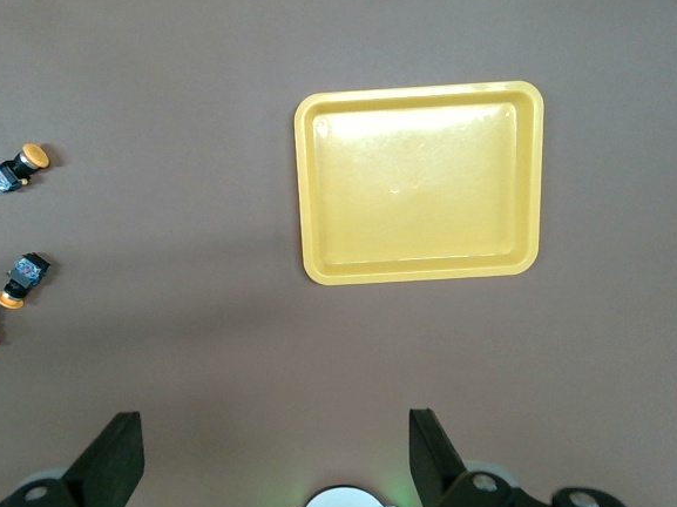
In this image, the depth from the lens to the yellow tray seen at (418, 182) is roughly 64.8 cm.
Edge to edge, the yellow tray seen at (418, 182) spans 33.4 cm.
